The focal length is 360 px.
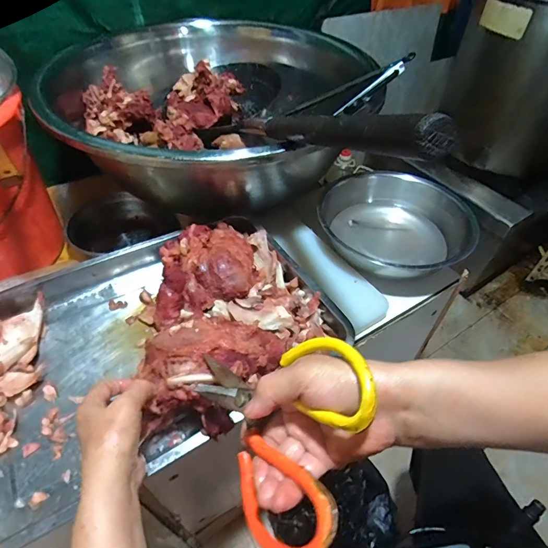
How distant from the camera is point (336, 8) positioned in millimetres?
1457

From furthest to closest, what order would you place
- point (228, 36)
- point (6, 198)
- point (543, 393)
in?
point (228, 36) → point (6, 198) → point (543, 393)

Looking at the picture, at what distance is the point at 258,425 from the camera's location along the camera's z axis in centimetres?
30.5

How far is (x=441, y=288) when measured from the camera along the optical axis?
0.676 metres

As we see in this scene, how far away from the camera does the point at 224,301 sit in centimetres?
55.5

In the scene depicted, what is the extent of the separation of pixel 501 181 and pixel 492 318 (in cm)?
56.7

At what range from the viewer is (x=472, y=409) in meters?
0.250

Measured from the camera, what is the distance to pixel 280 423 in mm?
300

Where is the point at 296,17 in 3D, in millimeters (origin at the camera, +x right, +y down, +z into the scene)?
(77, -887, 1254)

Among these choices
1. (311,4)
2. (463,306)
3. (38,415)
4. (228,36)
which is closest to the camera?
(38,415)

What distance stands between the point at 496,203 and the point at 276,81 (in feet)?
2.929

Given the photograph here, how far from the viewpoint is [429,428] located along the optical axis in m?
0.250

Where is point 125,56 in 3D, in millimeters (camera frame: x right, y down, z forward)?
(-320, -468, 780)

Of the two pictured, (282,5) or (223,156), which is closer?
(223,156)

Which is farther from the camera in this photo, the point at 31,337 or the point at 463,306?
the point at 463,306

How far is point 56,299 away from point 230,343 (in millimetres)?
344

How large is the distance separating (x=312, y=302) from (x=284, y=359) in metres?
0.230

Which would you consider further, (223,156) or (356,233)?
(356,233)

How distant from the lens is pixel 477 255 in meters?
1.353

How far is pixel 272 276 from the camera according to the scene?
1.950ft

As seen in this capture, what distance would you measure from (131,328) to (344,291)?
1.179ft

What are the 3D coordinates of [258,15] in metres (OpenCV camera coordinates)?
(-0.051, -0.821, 1.152)

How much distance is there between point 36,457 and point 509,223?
1.432 metres
